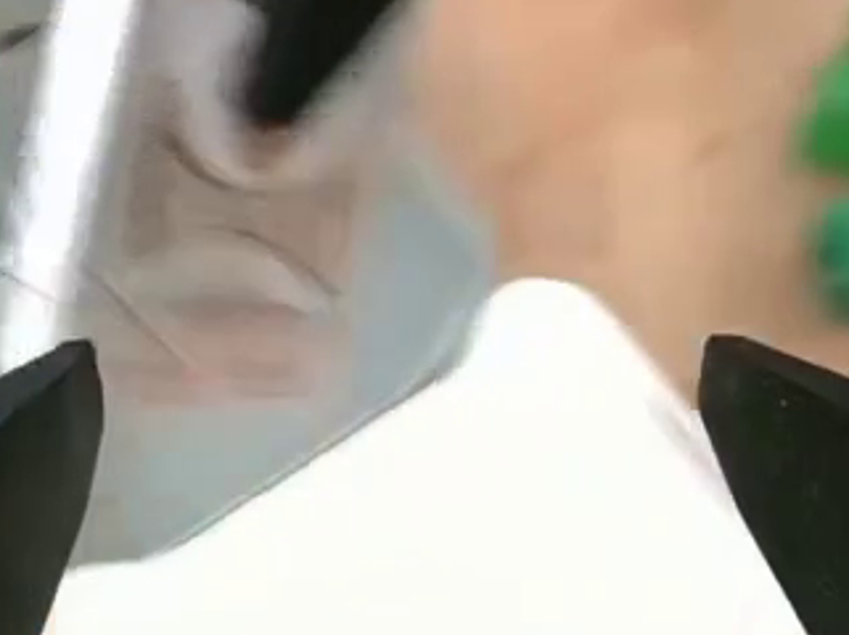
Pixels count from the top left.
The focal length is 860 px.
Determine the lateral and vertical displacement of the end effector required to align it with the white tray at x=575, y=474 in the tool frame.
A. left: 2.3 in and up: 3.5 in B. left: 2.3 in and down: 3.5 in C. right: 2.3 in and up: 3.5 in D. right: 2.3 in and down: 3.5 in
=> D
Would moving the gripper 9 in in its pointing direction leave it still before the white tray at x=575, y=474?
A. Yes B. No
=> B
